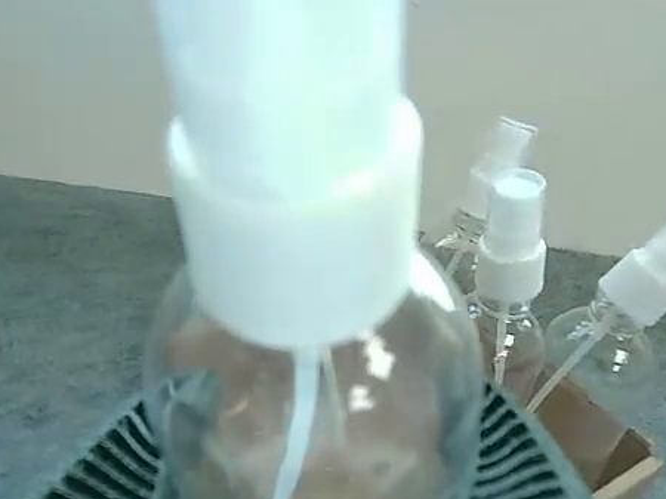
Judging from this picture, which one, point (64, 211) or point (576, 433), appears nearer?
point (576, 433)

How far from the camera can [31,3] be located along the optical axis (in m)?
0.389

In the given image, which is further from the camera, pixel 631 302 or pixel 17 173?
pixel 17 173

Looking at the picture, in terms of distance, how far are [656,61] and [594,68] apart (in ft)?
0.126

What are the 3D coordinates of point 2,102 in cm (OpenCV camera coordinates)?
(-21.3, -9.4, 42.0)

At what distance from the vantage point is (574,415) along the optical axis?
262 mm

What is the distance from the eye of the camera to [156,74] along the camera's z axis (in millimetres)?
414

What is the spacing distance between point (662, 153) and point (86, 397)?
0.397 metres

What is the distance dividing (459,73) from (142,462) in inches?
14.77

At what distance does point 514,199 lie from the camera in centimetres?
21.3

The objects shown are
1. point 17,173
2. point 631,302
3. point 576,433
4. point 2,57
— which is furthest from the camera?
point 17,173

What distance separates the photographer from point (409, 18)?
1.328 ft

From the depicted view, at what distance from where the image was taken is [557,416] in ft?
0.879

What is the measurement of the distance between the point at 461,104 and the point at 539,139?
0.201 feet

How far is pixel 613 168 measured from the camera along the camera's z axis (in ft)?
1.541

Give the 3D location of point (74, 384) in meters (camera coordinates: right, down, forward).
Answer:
(-0.119, 0.062, 0.302)

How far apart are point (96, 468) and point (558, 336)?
20.5cm

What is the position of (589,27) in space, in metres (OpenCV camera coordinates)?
(0.155, -0.135, 0.416)

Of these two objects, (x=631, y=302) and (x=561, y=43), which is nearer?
(x=631, y=302)

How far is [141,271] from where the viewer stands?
0.384m

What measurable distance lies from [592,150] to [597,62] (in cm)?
6.1

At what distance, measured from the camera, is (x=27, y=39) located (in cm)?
39.9

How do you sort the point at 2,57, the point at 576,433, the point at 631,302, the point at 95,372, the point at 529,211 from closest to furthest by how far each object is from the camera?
the point at 529,211 < the point at 631,302 < the point at 576,433 < the point at 95,372 < the point at 2,57
